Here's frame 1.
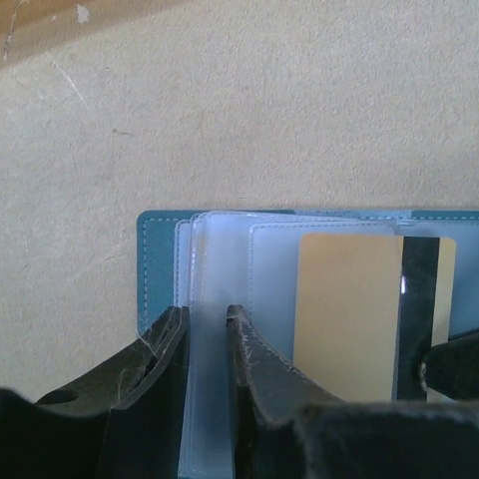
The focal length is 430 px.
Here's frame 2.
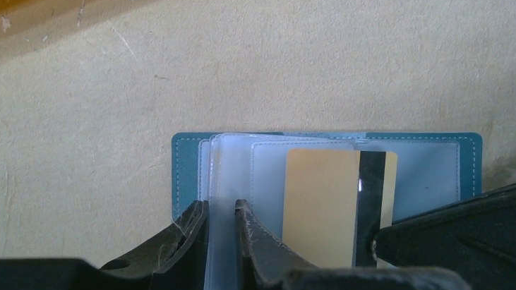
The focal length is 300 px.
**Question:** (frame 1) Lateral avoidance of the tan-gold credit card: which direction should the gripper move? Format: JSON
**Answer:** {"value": "left"}

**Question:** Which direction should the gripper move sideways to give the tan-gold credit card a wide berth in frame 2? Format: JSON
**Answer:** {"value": "left"}

